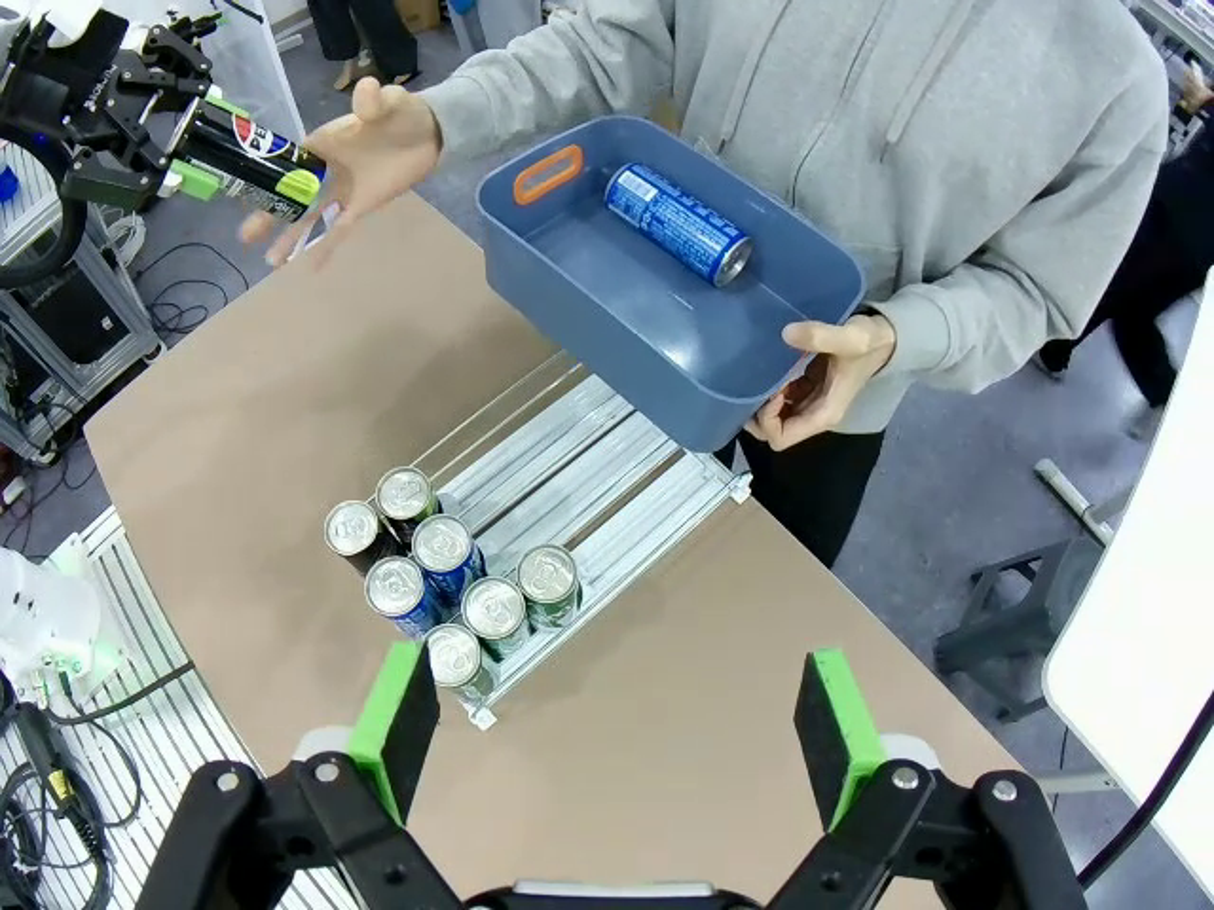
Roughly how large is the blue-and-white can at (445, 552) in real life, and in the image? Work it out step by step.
Real size ≈ 6.7 cm
Edge pixels: (426, 519), (465, 586)
Apparent size = sqrt((465 - 426)^2 + (586 - 519)^2) = 78 px
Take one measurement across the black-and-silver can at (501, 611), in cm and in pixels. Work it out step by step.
Real size ≈ 4.7 cm
Edge pixels: (477, 632), (520, 595)
Apparent size = sqrt((520 - 477)^2 + (632 - 595)^2) = 57 px
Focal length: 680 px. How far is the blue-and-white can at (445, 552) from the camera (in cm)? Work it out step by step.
Distance = focal length * real size / apparent size = 680 * 6.7 / 78 = 58.4 cm
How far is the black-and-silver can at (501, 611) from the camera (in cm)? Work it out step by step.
Distance = focal length * real size / apparent size = 680 * 4.7 / 57 = 56.1 cm
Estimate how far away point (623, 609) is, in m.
0.691
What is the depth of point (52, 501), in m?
1.590
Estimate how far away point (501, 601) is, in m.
0.548
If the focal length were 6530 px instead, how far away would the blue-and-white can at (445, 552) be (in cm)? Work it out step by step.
Distance = focal length * real size / apparent size = 6530 * 6.7 / 78 = 560.9 cm
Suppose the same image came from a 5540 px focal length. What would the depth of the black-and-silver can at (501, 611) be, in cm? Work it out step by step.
Distance = focal length * real size / apparent size = 5540 * 4.7 / 57 = 456.8 cm
